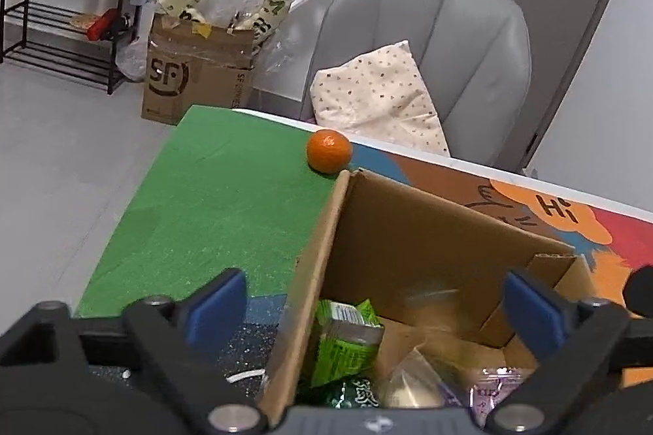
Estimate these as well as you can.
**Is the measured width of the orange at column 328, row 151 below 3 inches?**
Yes

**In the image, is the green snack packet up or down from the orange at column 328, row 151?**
Down

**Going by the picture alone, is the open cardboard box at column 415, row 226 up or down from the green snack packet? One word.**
Up

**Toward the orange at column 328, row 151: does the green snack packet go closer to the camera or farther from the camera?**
Farther

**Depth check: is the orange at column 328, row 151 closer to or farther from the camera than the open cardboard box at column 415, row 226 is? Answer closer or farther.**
Farther

